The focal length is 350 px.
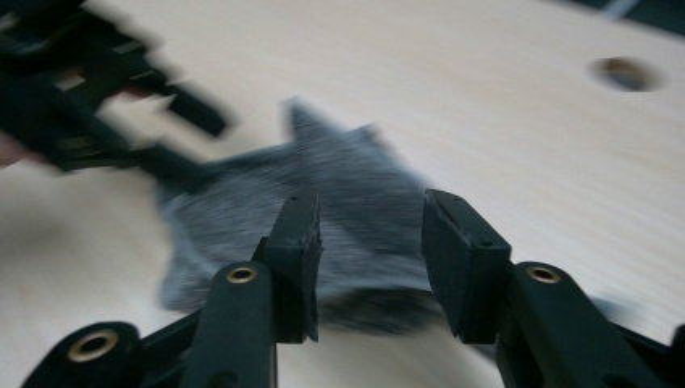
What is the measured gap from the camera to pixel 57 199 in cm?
25.5

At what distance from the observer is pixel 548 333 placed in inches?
2.13

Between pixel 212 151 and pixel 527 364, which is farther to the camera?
pixel 212 151

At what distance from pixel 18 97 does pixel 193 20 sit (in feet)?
0.934

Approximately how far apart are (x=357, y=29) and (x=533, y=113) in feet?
0.616

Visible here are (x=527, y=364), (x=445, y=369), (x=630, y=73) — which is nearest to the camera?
(x=527, y=364)

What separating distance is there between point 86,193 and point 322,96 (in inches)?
7.79

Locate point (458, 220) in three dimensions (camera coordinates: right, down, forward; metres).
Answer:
(0.028, 0.006, 0.084)

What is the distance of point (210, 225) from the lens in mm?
233

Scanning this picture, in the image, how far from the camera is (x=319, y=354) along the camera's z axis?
19.5cm

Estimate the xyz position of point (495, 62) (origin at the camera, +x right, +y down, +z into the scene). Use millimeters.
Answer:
(143, -123, 324)

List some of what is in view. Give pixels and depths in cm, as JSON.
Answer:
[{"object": "cloth", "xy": [340, 201], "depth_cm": 23.1}]

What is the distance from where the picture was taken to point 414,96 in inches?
11.93

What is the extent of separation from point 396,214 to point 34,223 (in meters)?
0.251

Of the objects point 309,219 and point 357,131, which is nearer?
point 309,219

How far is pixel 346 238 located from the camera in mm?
223

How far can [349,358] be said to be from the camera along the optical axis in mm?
194

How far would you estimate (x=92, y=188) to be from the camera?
25.9 cm
